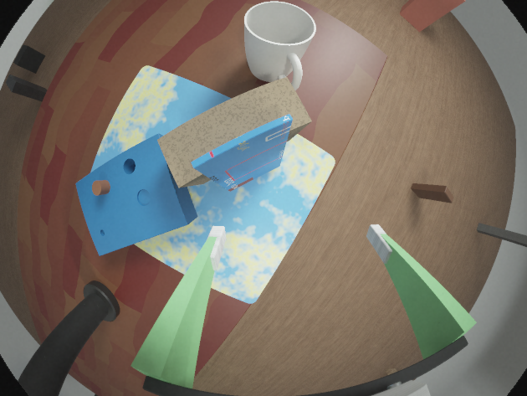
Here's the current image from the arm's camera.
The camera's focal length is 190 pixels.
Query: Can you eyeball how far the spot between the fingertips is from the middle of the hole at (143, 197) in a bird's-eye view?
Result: 16.4 cm
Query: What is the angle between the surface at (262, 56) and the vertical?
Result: 1 deg
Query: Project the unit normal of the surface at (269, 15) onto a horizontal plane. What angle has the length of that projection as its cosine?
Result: 1 deg
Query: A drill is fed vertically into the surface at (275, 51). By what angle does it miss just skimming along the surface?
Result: 0 deg
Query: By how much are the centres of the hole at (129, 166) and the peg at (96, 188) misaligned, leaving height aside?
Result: 4.9 cm
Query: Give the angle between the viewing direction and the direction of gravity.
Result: 8 deg
